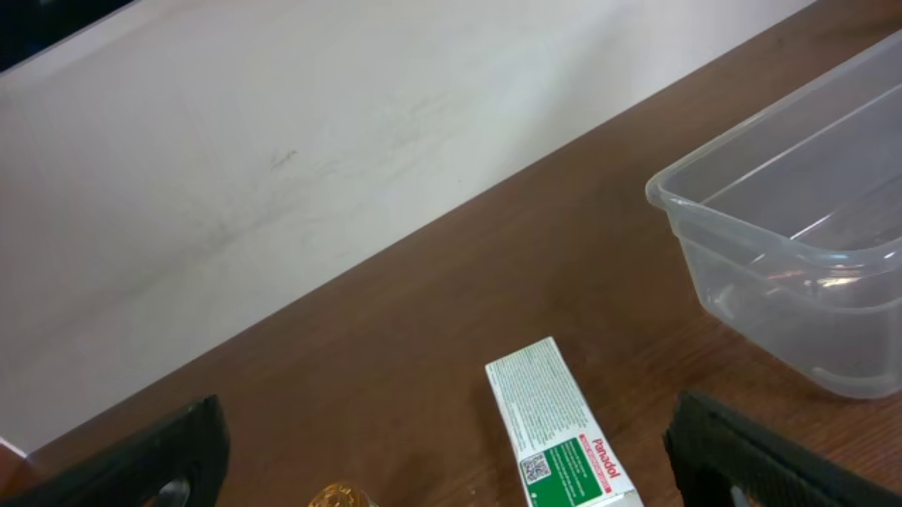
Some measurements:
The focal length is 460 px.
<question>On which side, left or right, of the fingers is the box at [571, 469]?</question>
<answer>right</answer>
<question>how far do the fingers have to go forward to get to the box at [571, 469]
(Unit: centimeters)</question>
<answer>approx. 8.8 centimeters</answer>
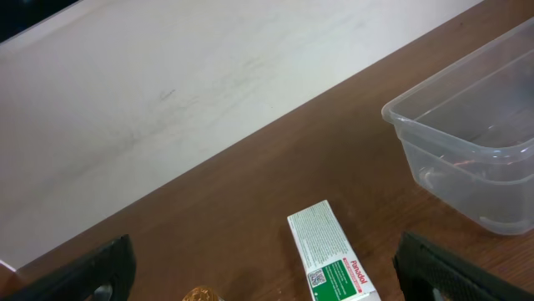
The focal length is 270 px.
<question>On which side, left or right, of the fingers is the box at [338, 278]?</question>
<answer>right</answer>
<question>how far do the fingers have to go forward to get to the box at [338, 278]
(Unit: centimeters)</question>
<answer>approx. 8.8 centimeters</answer>
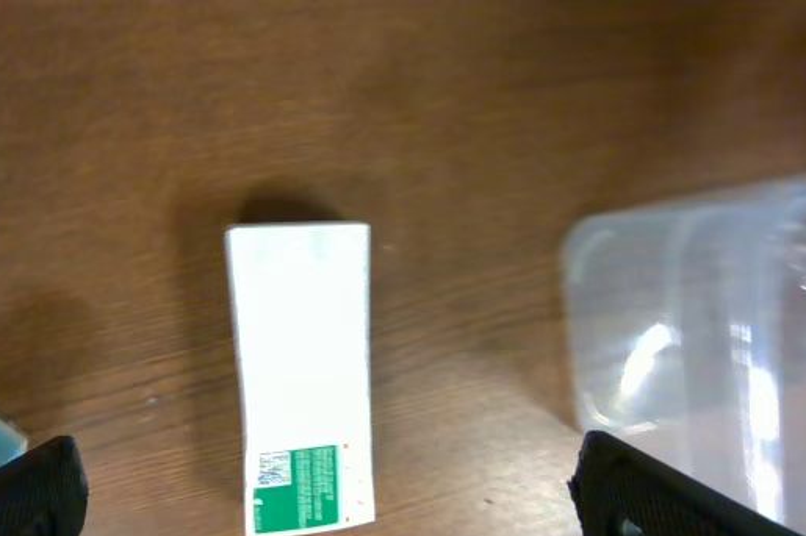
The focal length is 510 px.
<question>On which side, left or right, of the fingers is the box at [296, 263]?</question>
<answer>left</answer>
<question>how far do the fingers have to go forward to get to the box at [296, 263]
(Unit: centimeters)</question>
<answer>approx. 10.0 centimeters</answer>
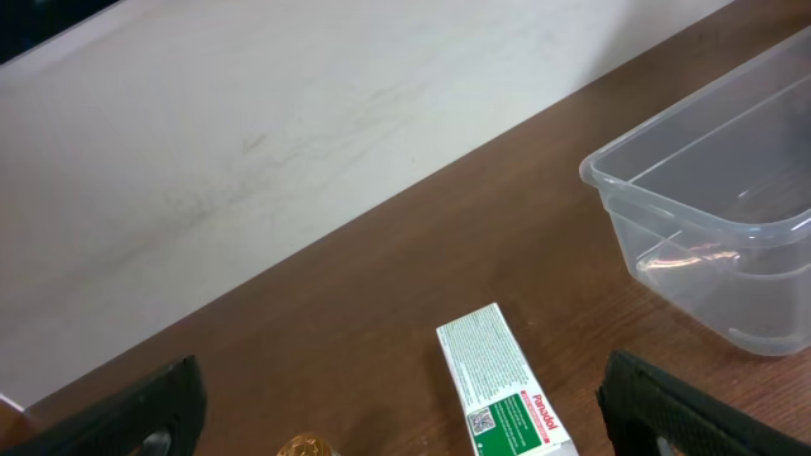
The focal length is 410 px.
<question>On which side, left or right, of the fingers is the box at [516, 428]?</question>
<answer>right</answer>
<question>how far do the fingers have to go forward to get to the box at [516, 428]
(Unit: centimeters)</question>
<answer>approx. 8.4 centimeters</answer>
